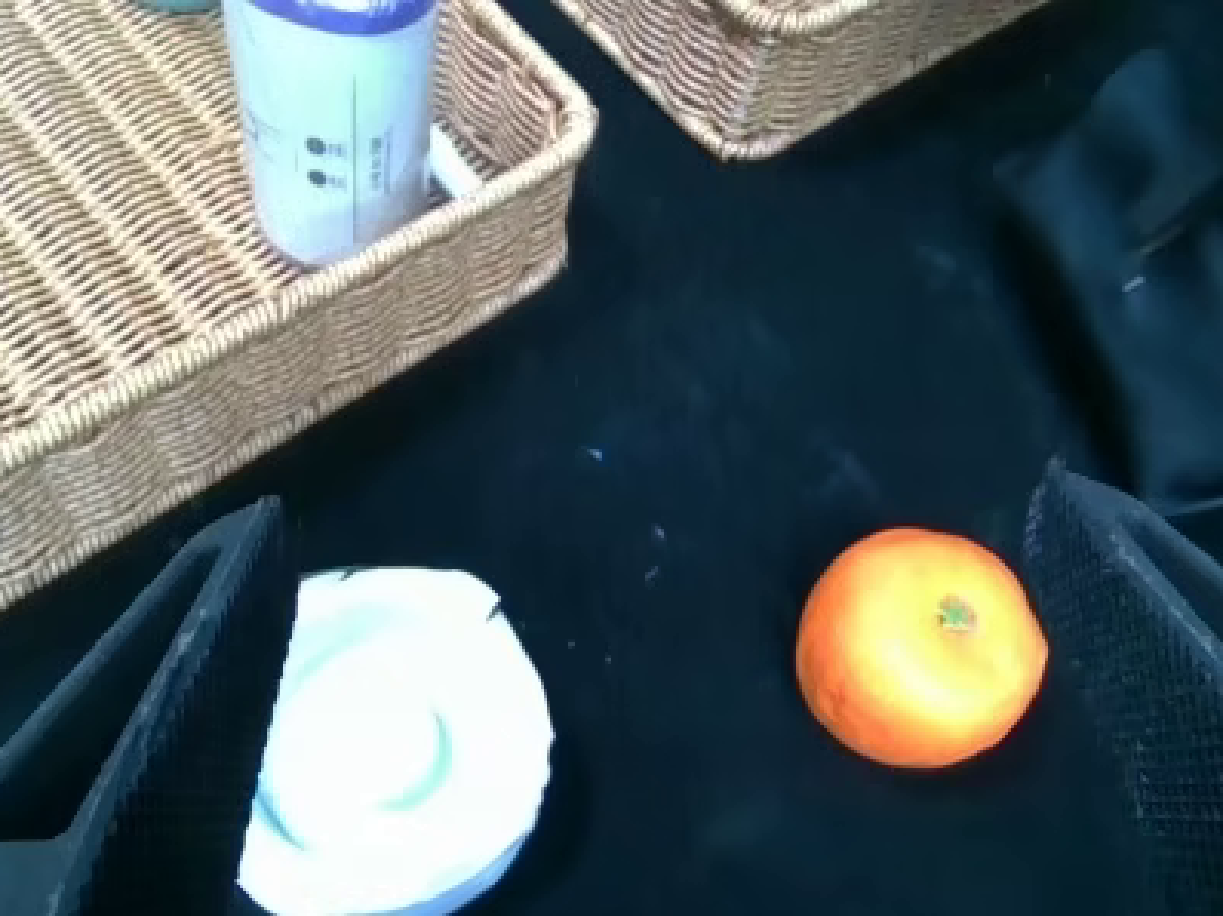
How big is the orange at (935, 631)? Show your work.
Actual size ≈ 7.4 cm
Opposite edges: (833, 735), (1002, 565)
Apparent size = √((1002 − 833)² + (735 − 565)²) = 240 px
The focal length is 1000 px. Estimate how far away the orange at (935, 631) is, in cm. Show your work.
Distance from the camera = focal length × actual size / apparent size = 1000 × 7.4 / 240 = 30.8 cm
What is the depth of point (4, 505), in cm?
27.5
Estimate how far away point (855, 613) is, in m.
0.301
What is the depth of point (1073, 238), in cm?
39.4
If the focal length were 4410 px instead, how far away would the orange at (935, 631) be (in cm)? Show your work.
Distance from the camera = focal length × actual size / apparent size = 4410 × 7.4 / 240 = 136.0 cm
